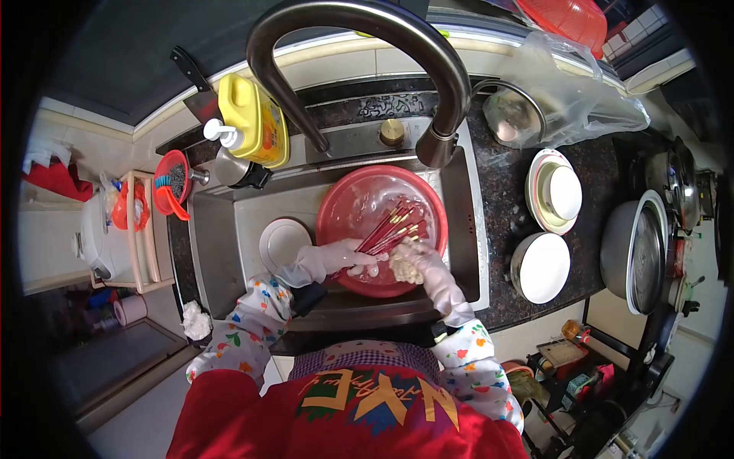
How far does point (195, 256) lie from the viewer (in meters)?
0.497

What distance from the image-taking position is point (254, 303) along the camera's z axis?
1.079ft

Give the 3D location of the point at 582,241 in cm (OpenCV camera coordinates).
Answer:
(58.2, 3.6, 47.0)

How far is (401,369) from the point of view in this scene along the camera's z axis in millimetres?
291

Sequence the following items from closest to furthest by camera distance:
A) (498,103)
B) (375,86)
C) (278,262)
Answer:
(498,103), (375,86), (278,262)

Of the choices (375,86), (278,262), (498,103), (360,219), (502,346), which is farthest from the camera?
(502,346)

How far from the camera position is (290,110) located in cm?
27.3

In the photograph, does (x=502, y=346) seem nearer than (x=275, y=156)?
No

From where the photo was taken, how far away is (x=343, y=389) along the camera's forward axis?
0.208 meters

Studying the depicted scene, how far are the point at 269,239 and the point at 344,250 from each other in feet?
1.125

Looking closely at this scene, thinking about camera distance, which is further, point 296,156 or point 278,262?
point 278,262

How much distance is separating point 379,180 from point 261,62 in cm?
44.8

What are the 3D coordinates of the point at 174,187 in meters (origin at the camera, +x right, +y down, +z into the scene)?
(-0.523, -0.106, 0.430)

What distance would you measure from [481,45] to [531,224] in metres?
0.408

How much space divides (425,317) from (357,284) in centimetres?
17.7

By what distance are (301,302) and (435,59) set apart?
1.339 feet

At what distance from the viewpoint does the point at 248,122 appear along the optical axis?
299 mm

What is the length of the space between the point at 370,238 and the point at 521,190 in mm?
370

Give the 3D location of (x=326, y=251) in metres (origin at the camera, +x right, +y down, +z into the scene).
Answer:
(-0.096, 0.044, 0.444)

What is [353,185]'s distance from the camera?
23.44 inches

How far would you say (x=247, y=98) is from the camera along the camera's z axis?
0.300 metres

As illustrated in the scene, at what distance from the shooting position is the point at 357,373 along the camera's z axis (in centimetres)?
24.6

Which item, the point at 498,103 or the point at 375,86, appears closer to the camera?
the point at 498,103
